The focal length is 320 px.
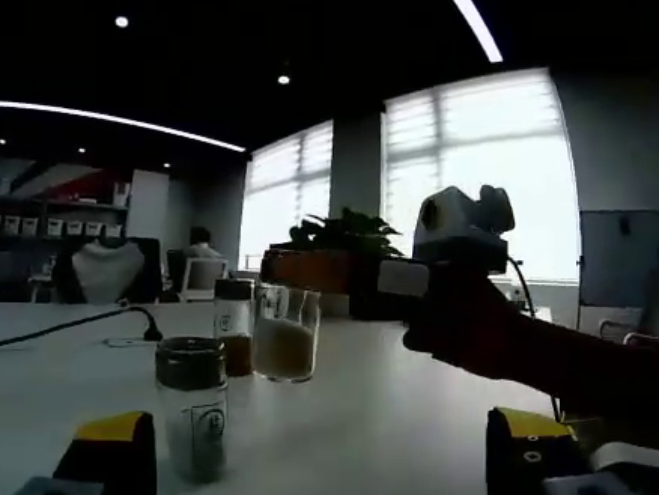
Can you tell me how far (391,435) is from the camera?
22.9 cm

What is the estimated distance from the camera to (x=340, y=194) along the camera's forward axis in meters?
3.191

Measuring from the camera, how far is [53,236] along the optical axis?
3.247 m

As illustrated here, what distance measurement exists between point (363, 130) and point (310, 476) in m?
3.225

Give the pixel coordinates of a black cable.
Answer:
(14, 340)

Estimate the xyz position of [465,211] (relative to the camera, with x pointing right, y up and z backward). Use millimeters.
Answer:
(101, 28, -219)

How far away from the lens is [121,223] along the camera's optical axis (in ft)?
13.545

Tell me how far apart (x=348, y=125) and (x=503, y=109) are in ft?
5.323

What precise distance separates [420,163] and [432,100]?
0.651 meters

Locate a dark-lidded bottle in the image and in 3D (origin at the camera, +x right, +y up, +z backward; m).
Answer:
(193, 409), at (-0.076, -0.089, -0.147)

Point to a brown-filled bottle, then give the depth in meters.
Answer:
[232, 327], 0.366 meters

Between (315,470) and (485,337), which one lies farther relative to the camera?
(485,337)

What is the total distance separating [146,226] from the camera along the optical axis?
4.437 m

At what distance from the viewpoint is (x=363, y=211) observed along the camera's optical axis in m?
2.972

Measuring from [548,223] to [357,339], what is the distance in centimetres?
197.1

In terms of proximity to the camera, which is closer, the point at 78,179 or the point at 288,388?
the point at 288,388

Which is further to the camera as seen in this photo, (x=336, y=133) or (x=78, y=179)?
(x=78, y=179)

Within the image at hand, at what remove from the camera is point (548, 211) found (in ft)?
6.161

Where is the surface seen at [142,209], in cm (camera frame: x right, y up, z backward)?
(-298.2, 66.3, -442.8)

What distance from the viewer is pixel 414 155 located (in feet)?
8.895
